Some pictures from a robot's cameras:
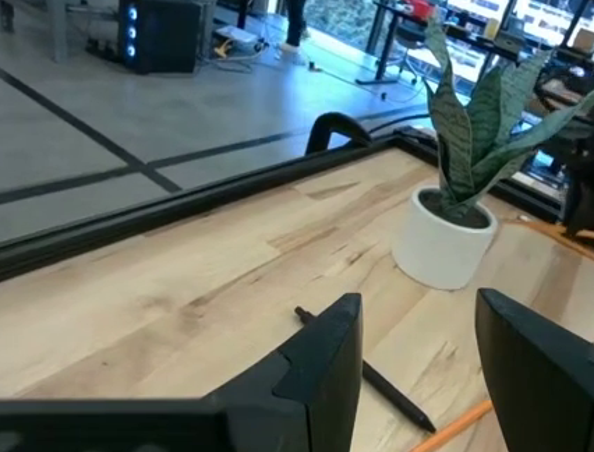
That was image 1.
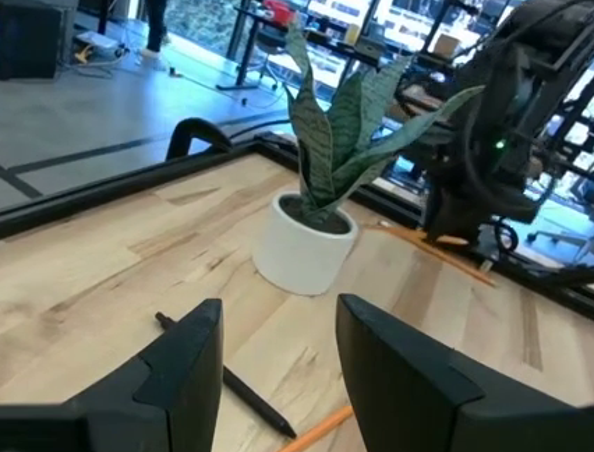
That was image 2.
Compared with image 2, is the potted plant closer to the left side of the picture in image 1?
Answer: No.
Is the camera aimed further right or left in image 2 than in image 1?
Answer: Right.
